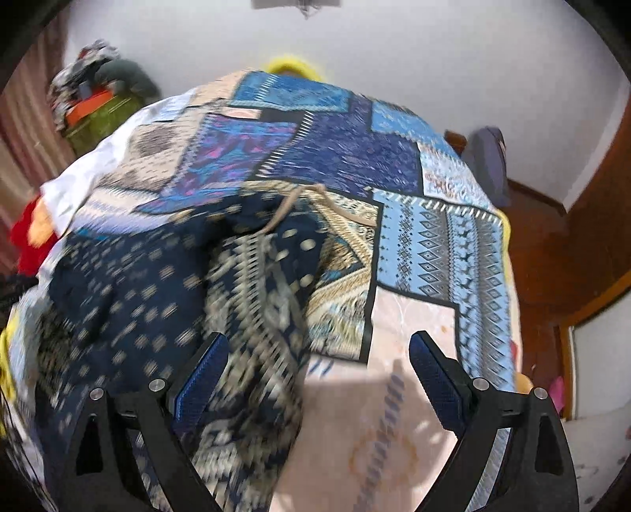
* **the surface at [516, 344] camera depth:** 20 cm
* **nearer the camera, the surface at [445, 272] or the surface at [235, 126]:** The surface at [445, 272]
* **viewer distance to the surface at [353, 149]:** 34 cm
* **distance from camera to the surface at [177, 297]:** 17 cm
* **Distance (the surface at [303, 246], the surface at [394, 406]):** 16 cm
